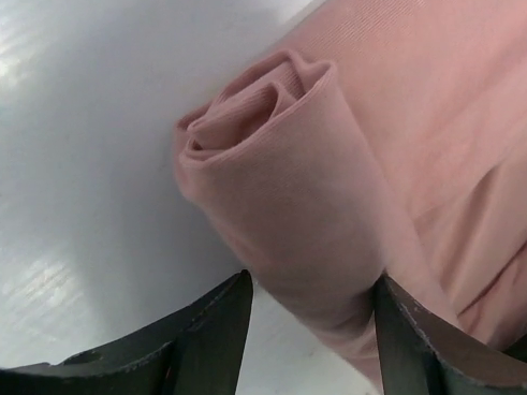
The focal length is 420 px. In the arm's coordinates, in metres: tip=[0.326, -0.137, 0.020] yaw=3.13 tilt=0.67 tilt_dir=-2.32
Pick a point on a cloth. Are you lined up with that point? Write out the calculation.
Cloth: at (453, 133)
Going straight down, the gripper lands at: (310, 283)
Error right in the picture: about 0.060 m
Error up in the picture: about 0.048 m
Picture right, in the arm's axes = (cos(yaw), sin(yaw)) = (cos(3.13), sin(3.13)) = (-1.000, 0.012)
Picture up, in the arm's axes = (-sin(yaw), cos(yaw)) = (-0.012, -1.000)
Move = error right * picture right + error up * picture up = 0.060 * (-1.000, 0.012) + 0.048 * (-0.012, -1.000) = (-0.061, -0.047) m
New position = tip + move = (0.326, -0.137) + (-0.061, -0.047) = (0.265, -0.184) m
Distance to move = sqrt((-0.061)^2 + (-0.047)^2) = 0.077 m
Lined up (within 0.02 m)? 0.077 >= 0.02, so no
